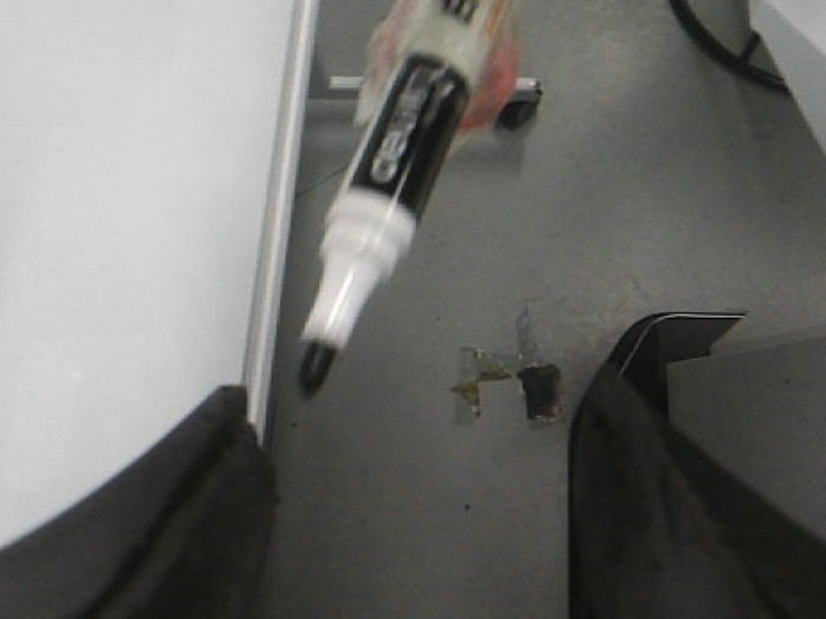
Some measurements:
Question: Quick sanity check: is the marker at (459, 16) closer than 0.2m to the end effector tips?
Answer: yes

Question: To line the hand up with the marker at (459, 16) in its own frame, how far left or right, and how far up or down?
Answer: right: 0.007m, up: 0.056m

